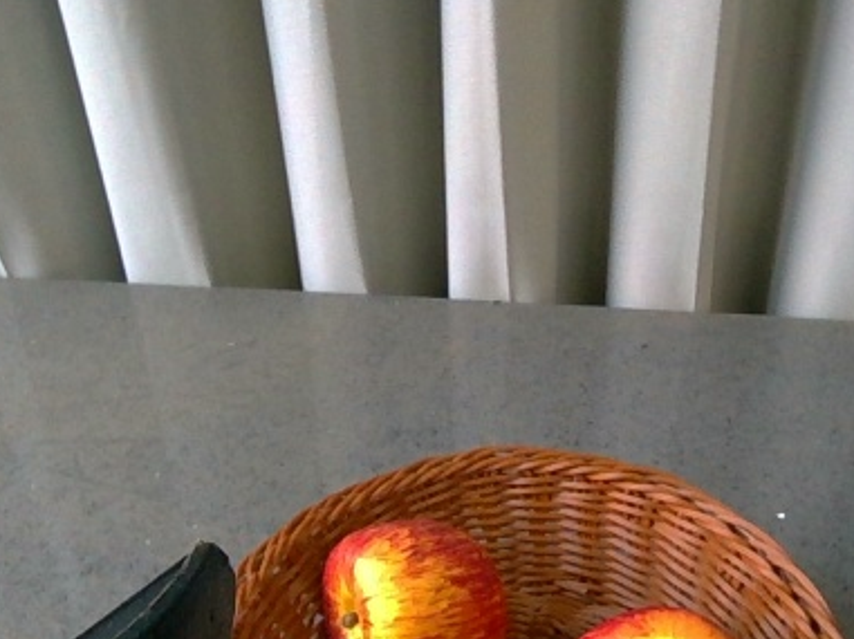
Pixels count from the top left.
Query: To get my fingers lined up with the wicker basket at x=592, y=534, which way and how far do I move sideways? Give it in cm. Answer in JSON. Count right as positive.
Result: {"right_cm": 3.1}
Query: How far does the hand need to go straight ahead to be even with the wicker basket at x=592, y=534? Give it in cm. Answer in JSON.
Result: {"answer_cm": 23.4}
